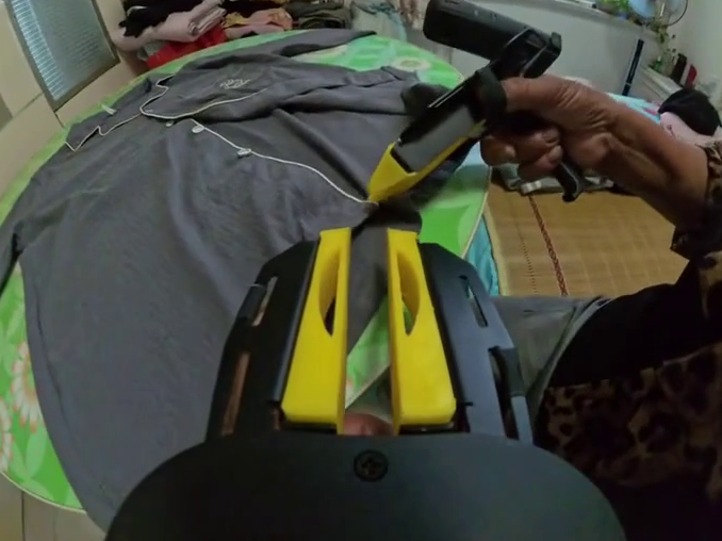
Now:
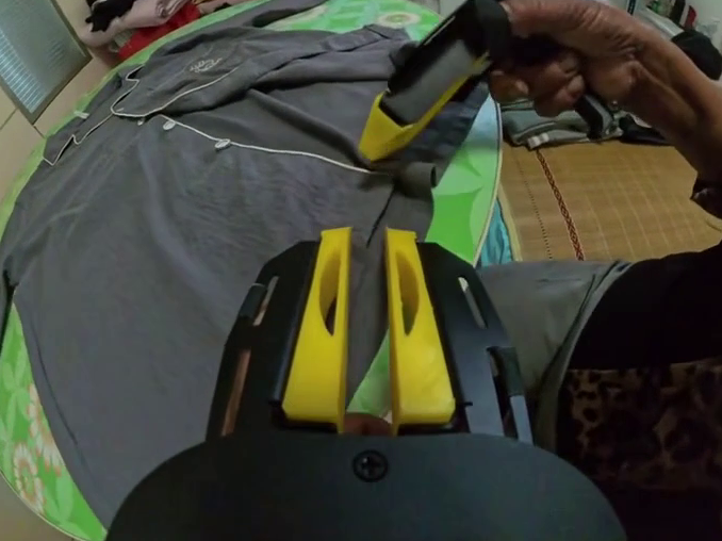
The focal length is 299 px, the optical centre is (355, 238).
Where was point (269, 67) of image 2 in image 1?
[296, 92]
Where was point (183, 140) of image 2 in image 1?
[209, 143]
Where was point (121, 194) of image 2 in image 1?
[145, 182]
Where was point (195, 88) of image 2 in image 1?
[225, 101]
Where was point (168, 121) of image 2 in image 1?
[197, 126]
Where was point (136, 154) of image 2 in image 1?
[165, 149]
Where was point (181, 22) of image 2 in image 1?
[208, 43]
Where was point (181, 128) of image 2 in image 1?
[208, 133]
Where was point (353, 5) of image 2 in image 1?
[372, 48]
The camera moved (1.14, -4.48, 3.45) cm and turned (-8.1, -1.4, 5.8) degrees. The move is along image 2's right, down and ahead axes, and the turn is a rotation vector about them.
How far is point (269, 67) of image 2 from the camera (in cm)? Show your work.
In image 1: (296, 92)
Lens distortion: too large to triangulate
Estimated depth: about 41.5 cm
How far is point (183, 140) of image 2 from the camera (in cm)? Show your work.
In image 1: (209, 143)
Lens distortion: too large to triangulate
Estimated depth: about 37.9 cm
